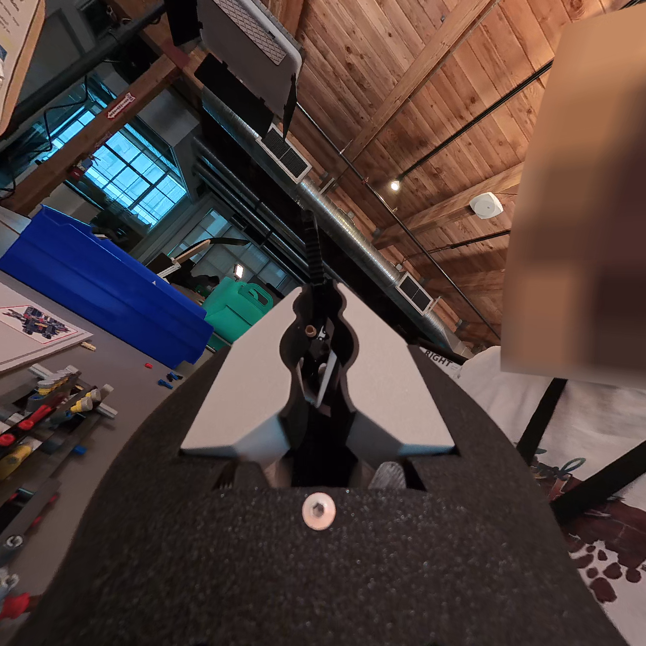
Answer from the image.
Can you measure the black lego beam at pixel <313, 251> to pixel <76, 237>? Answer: Roughly 17.0 in in a straight line.
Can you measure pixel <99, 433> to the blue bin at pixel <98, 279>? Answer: Roughly 11.0 in in a straight line.
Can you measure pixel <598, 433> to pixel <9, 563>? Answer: Roughly 15.7 in in a straight line.
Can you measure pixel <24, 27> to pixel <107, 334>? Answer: Roughly 15.8 in in a straight line.
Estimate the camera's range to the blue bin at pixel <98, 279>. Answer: About 15.9 in.
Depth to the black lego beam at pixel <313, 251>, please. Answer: That's 5.3 in.
